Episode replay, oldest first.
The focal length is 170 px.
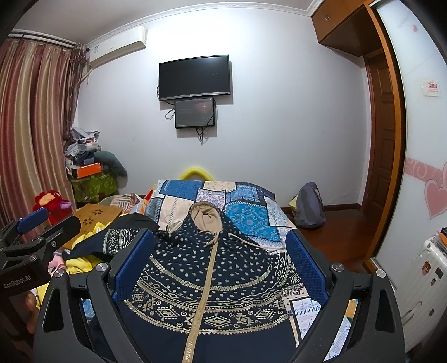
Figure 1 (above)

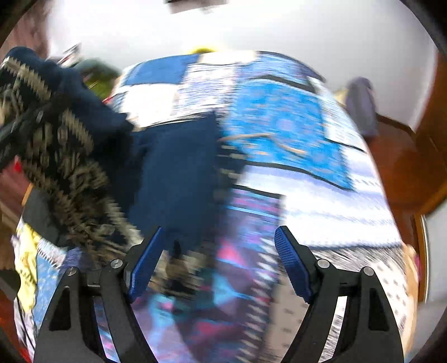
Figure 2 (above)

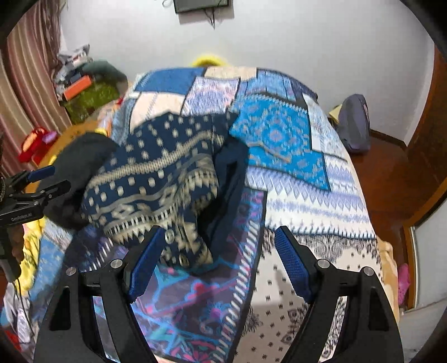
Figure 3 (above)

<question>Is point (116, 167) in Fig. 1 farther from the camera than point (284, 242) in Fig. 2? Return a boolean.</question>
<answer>true</answer>
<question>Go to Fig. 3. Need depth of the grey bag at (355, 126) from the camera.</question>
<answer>0.91 m</answer>
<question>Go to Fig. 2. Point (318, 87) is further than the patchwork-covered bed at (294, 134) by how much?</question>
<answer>0.09 m</answer>
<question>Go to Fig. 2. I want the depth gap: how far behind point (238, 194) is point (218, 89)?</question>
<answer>0.16 m</answer>
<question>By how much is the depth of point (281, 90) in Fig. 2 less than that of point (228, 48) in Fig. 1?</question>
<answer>1.01 m</answer>
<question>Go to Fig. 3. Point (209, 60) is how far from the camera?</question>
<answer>1.08 m</answer>
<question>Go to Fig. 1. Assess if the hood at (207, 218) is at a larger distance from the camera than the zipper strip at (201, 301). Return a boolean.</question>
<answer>true</answer>
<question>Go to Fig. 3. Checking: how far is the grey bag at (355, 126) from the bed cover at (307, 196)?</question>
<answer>1.15 m</answer>
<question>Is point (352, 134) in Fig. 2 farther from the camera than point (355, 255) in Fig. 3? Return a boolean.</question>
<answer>true</answer>
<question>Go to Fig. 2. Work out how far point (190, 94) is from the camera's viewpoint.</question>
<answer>0.44 m</answer>
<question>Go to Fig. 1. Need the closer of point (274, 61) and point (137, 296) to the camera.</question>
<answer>point (137, 296)</answer>
